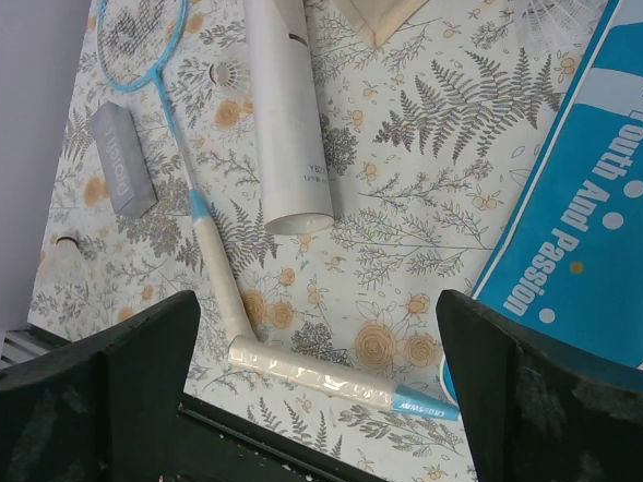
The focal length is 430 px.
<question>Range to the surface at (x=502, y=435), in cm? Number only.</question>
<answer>9.7</answer>
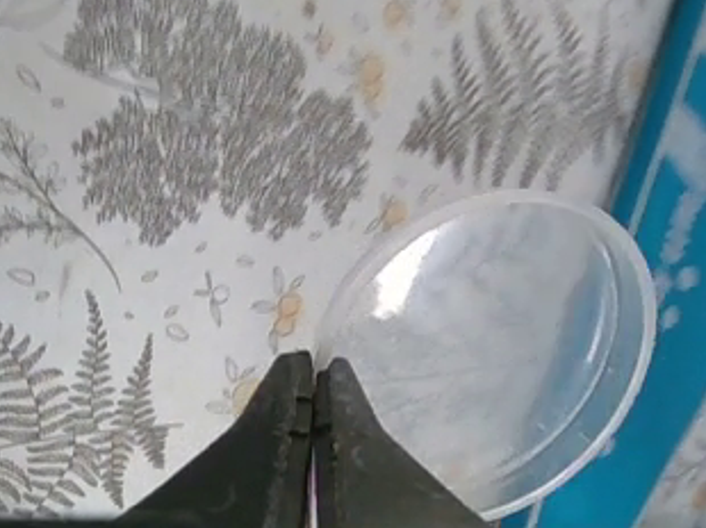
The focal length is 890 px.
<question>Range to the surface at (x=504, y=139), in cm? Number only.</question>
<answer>40.0</answer>
